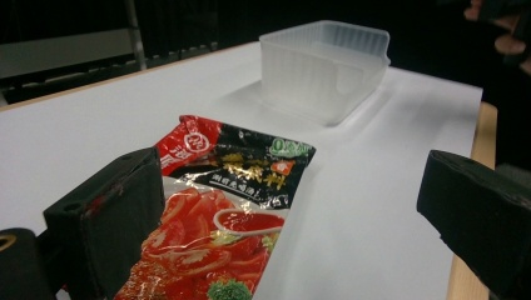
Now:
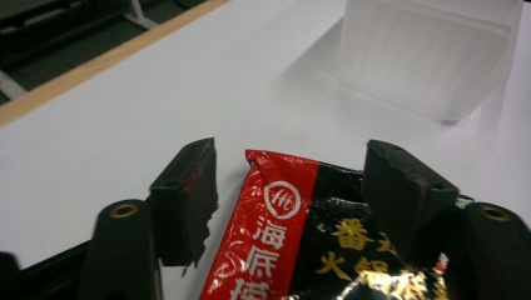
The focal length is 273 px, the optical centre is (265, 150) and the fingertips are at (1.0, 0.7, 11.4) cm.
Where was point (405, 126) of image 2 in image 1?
[299, 125]
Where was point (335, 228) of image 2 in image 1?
[224, 155]
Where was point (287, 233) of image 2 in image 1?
[192, 155]
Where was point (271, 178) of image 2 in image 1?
[191, 130]
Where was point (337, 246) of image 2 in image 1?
[220, 160]
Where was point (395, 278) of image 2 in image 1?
[246, 169]
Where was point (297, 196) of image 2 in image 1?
[207, 143]
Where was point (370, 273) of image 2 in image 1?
[231, 165]
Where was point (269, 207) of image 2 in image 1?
[186, 144]
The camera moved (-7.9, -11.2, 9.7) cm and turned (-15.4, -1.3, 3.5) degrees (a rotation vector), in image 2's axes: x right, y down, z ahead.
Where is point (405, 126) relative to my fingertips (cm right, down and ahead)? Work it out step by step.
Same point in image 1: (299, 125)
Lens distortion: small
Corrected for the turn = (299, 125) rotated by (15.4, 1.3, -3.5) degrees = (304, 45)
Disparity in x = 304 - 405 = -101 px
Pixels from centre = 304 - 265 = 39 px
Depth = (focal length × move right - pixels from centre × move ahead) / disparity = (273 × (-7.9) - 39 × 9.7) / (-101) = (-2156.7 - 378.3) / (-101) = -2535 / (-101) = 25.1 cm
Right of the camera = (x - centre x) × depth / focal length = (405 - 265) × 25.1 / 273 = 12.9 cm
Down from the camera = (y - centre y) × depth / focal length = (126 - 150) × 25.1 / 273 = -2.2 cm
From the fingertips = (right, down, depth) - fingertips = (12.9, -2.2, 25.1) - (1.0, 0.7, 11.4) = (11.9, -2.9, 13.7) cm
Between the fingers? no
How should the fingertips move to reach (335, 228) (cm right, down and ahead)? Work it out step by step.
Same point in image 1: (224, 155)
Lens distortion: small
Corrected for the turn = (224, 155) rotated by (15.4, 1.3, -3.5) degrees = (227, 83)
Disparity in y = 83 - 228 = -145 px
Pixels from centre = 83 - 150 = -67 px
Depth = (focal length × move down - pixels from centre × move ahead) / disparity = (273 × (-11.2) - (-67) × 9.7) / (-145) = (-3057.6 - (-649.9)) / (-145) = -2407.7 / (-145) = 16.6 cm
Right of the camera = (x - centre x) × depth / focal length = (335 - 265) × 16.6 / 273 = 4.3 cm
Down from the camera = (y - centre y) × depth / focal length = (228 - 150) × 16.6 / 273 = 4.7 cm
From the fingertips = (right, down, depth) - fingertips = (4.3, 4.7, 16.6) - (1.0, 0.7, 11.4) = (3.3, 4.0, 5.2) cm
Between the fingers? no
